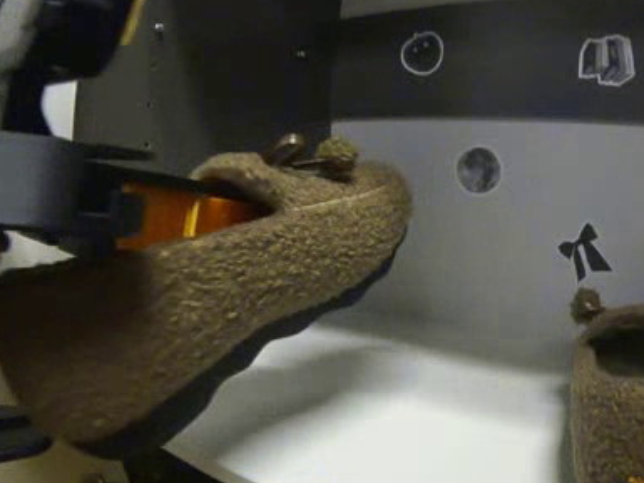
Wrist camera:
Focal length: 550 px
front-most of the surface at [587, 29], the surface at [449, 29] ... the surface at [587, 29]
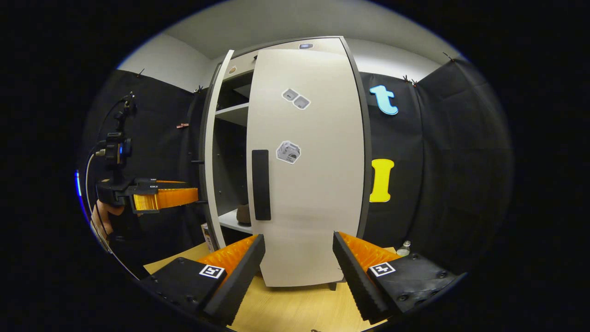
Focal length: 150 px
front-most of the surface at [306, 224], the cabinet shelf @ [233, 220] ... the surface at [306, 224]
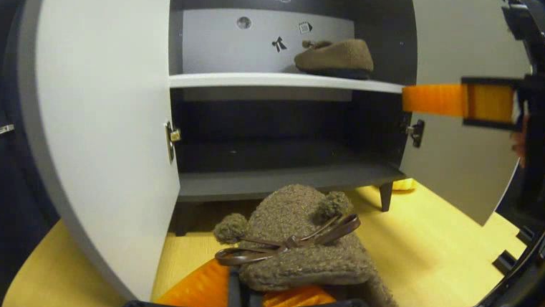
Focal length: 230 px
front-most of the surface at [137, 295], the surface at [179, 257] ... the surface at [137, 295]
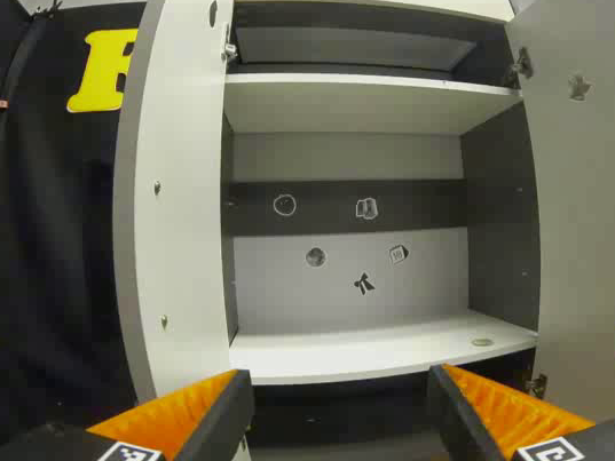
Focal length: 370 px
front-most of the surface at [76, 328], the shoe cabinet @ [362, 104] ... the shoe cabinet @ [362, 104]
